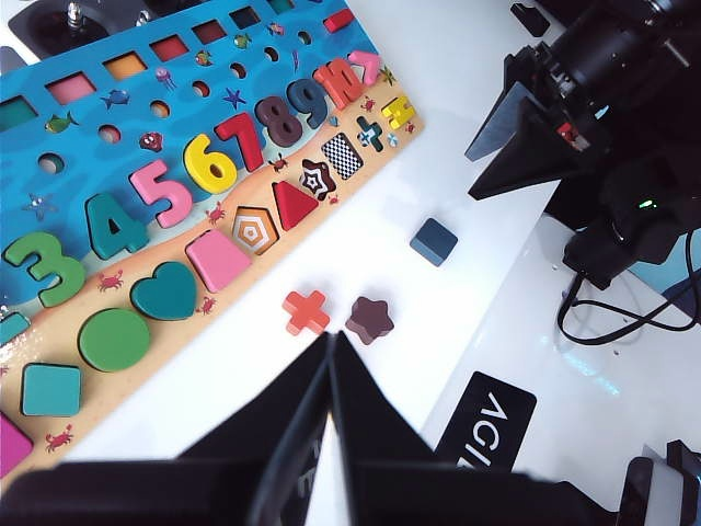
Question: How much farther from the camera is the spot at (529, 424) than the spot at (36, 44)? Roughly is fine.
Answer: 16 cm

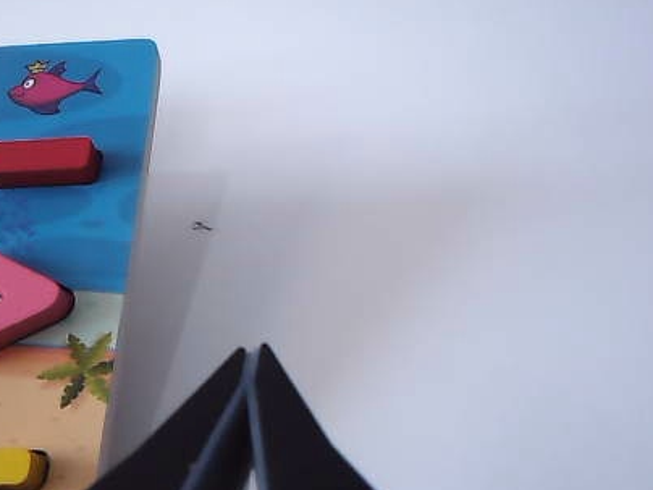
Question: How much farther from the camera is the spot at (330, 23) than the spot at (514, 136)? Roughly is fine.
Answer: 7 cm

